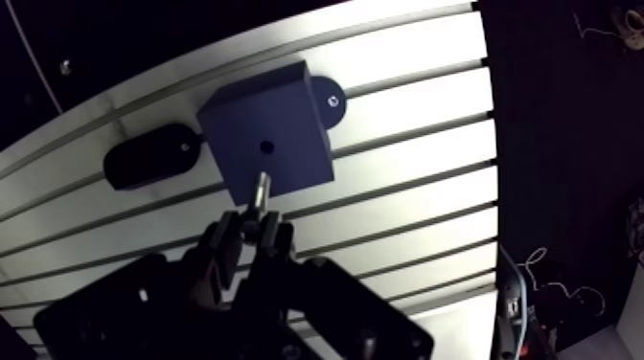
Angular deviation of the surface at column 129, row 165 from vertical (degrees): 82°
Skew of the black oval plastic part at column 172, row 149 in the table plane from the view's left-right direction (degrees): 15°
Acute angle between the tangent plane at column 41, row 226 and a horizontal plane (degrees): 0°
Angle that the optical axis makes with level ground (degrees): 61°
